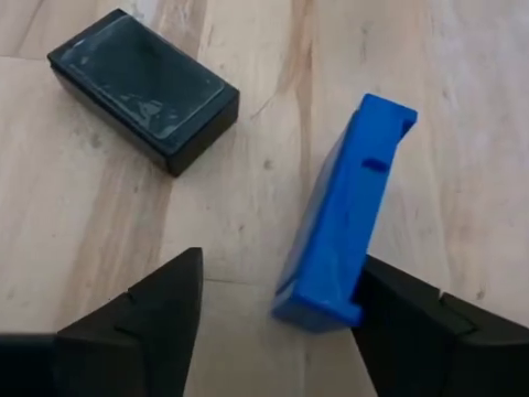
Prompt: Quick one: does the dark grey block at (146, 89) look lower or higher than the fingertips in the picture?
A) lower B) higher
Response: B)

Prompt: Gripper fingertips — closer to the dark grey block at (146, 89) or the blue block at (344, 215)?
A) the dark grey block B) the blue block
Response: B)

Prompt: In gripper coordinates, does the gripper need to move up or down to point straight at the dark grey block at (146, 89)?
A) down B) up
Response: B)

